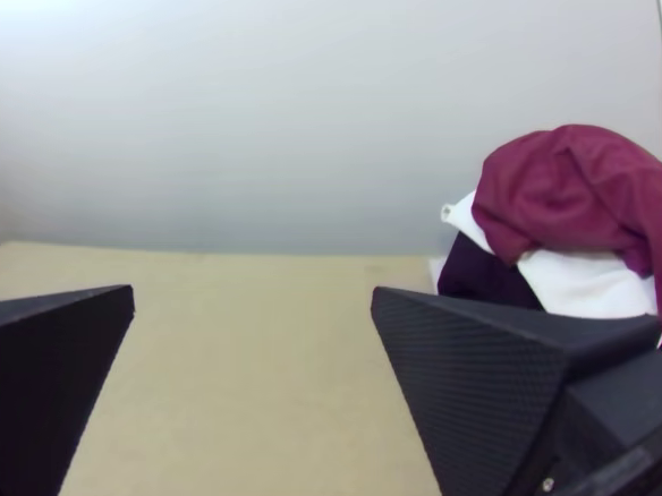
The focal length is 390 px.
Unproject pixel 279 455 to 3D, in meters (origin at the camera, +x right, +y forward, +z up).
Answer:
(-0.034, 0.283, -0.170)

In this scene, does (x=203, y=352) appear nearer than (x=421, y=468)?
No

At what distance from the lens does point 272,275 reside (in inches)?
22.26

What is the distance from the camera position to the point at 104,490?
0.23 m

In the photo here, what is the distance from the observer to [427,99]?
601 millimetres

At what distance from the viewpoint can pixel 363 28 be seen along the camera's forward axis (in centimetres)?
56.6

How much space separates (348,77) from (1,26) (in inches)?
37.49

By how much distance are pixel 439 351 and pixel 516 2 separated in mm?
663

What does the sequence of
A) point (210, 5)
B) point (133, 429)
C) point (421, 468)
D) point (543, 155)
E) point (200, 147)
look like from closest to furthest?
1. point (421, 468)
2. point (133, 429)
3. point (543, 155)
4. point (210, 5)
5. point (200, 147)

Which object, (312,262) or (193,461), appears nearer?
(193,461)

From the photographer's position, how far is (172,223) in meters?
0.79

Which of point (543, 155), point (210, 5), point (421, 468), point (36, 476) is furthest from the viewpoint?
point (210, 5)

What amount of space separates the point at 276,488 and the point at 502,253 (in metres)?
0.29

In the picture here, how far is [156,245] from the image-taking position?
0.82 m

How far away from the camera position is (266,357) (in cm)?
40.2

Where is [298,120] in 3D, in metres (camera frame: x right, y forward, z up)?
(-0.053, 0.652, 0.221)

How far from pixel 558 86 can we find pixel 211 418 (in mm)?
696

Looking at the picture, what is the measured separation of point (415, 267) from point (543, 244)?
9.78 inches

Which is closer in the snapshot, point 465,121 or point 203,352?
point 203,352

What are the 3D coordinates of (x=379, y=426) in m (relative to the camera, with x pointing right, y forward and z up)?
(0.046, 0.307, -0.152)

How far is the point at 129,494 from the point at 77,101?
820 mm

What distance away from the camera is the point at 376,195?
27.03 inches

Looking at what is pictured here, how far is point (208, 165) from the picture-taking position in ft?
2.35
